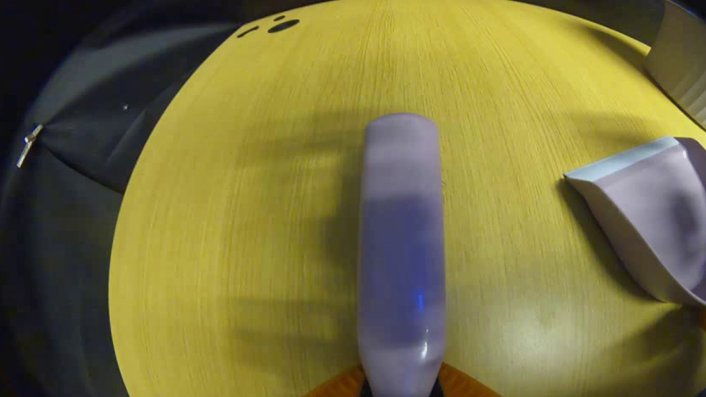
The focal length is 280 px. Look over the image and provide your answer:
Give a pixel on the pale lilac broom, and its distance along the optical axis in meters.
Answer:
(402, 246), 0.106 meters

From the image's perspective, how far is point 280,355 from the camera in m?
0.143

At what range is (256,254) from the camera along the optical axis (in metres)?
0.176

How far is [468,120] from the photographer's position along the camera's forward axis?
18.3 centimetres

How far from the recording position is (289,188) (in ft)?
0.624

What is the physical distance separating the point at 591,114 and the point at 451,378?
26.4 cm

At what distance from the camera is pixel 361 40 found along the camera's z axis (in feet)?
0.855

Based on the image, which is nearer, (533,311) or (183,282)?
(533,311)

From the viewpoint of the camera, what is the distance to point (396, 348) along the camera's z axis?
87 millimetres

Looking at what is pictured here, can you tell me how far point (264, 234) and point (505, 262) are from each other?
0.516 feet

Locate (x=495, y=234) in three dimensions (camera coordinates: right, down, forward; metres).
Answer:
(0.085, 0.023, 0.145)

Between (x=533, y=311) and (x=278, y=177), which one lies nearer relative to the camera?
(x=533, y=311)

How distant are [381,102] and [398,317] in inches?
7.15

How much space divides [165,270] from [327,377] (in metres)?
0.177

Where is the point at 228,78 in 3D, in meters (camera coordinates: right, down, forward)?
(-0.165, -0.182, 0.295)

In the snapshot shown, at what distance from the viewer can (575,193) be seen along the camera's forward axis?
5.59 inches

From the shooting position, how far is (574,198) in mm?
141

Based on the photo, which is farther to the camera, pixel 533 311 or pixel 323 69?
pixel 323 69
